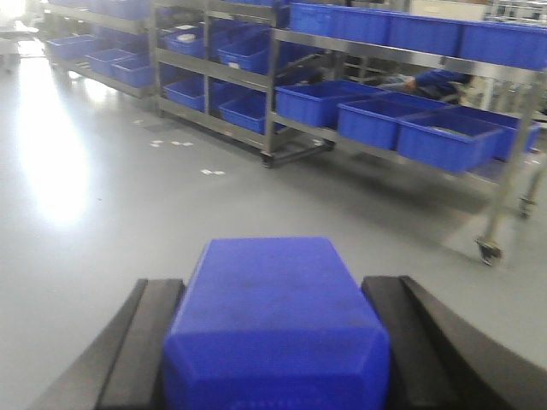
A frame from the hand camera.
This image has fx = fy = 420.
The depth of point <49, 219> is 2.03 m.
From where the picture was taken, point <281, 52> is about 2.54 m away.
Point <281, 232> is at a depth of 2.04 m.
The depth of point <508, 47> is 1.61 m.
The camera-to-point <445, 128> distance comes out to 2.05 m.
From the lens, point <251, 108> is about 3.15 m away.
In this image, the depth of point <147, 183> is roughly 2.45 m.
